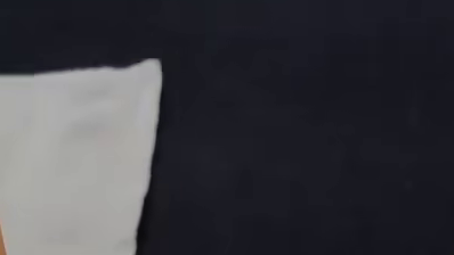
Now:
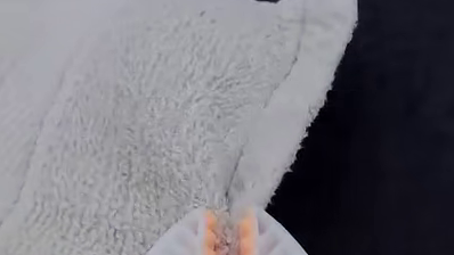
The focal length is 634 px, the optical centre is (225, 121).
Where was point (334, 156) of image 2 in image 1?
[166, 140]
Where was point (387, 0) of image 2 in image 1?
[184, 69]
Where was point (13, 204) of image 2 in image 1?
[18, 193]
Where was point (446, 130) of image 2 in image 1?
[218, 118]
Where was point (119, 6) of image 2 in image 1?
[55, 95]
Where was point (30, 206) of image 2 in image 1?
[27, 192]
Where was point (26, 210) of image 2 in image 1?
[26, 193]
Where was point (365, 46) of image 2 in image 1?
[175, 91]
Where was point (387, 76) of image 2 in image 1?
[187, 102]
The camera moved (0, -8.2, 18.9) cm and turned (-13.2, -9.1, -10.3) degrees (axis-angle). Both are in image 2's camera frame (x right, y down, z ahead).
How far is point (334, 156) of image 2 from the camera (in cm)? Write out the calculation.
Same point in image 1: (166, 140)
Lens distortion: small
Without the rotation = (166, 140) rotated by (13.2, 9.1, 10.3) degrees = (278, -9)
Shift in y = -9 − 156 = -165 px
Pixels from centre = -9 − 121 = -130 px
Depth = (focal length × move down − pixels from centre × move ahead) ÷ shift = (634 × (-8.2) − (-130) × 18.9) ÷ (-165) = (-5198.8 − (-2457)) ÷ (-165) = -2741.8 ÷ (-165) = 16.6 cm
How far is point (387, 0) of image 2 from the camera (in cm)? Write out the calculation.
Same point in image 1: (184, 69)
Lens distortion: too large to triangulate
Estimated depth ≈ 18.6 cm
